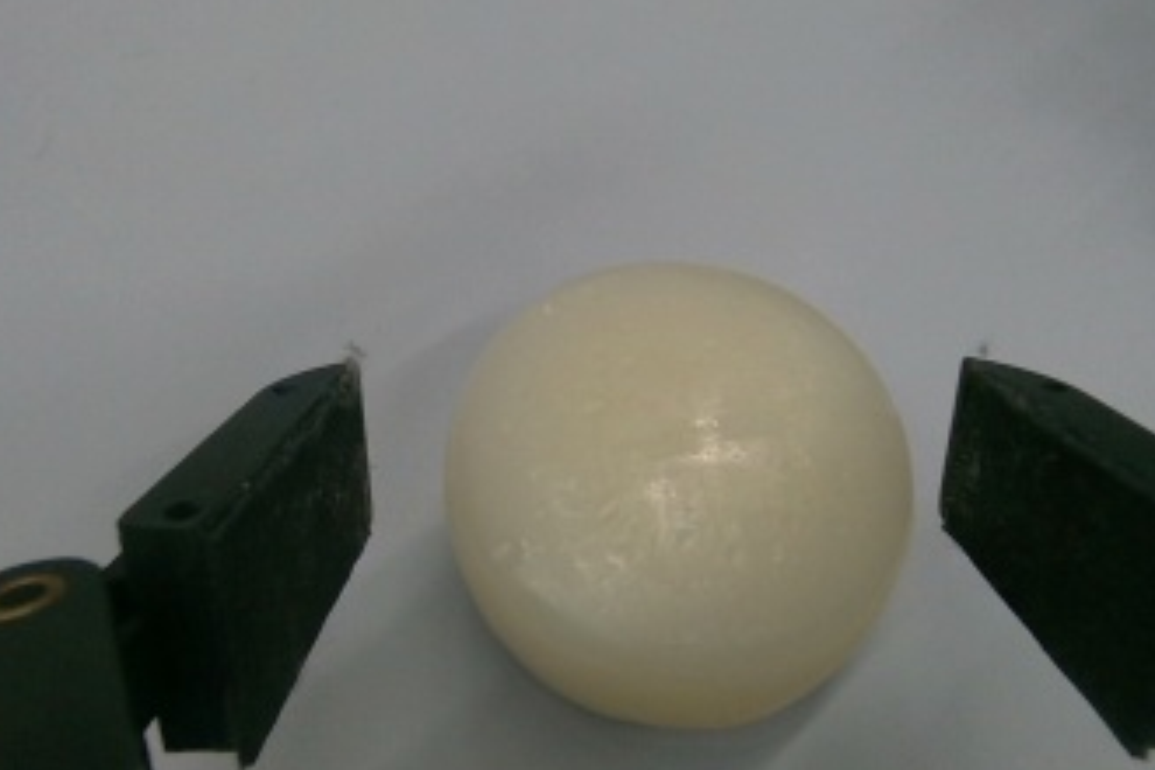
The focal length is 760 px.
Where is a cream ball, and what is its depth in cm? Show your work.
Location: (677, 474)
Endpoints: (446, 495), (908, 495)
Size in the image = 908 - 446 = 462 px
Actual size ≈ 6.2 cm
Depth = focal length * actual size / size in the image = 760 * 6.2 / 462 = 10.2 cm
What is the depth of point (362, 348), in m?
0.15
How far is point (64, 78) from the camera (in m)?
0.18
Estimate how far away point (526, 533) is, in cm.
9.6
